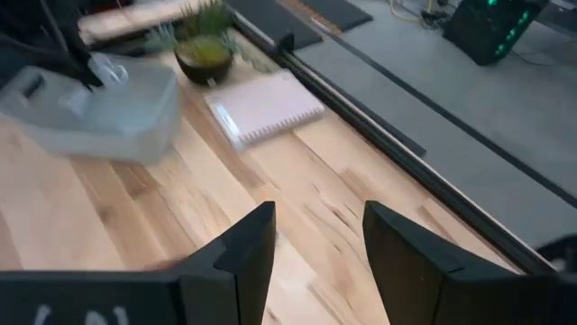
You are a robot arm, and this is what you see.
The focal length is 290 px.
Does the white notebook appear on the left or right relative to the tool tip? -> left
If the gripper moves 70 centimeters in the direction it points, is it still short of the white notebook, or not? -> no
